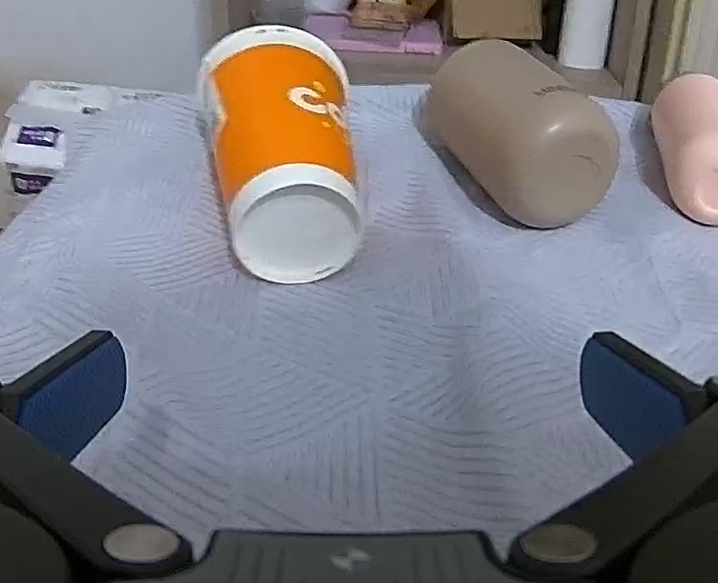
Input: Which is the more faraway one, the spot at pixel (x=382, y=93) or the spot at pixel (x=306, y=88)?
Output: That's the spot at pixel (x=382, y=93).
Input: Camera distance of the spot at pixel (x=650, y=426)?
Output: Around 4.4 inches.
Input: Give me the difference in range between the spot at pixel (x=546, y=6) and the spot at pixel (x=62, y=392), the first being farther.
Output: 27.9 inches more distance.
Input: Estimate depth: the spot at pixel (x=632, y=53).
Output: It's about 28.8 inches away.
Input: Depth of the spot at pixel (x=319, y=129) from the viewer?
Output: Approximately 12.5 inches.
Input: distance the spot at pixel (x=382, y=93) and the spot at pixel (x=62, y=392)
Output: It comes to 14.5 inches.
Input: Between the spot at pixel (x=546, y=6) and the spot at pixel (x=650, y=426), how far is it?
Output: Estimated: 32.6 inches.
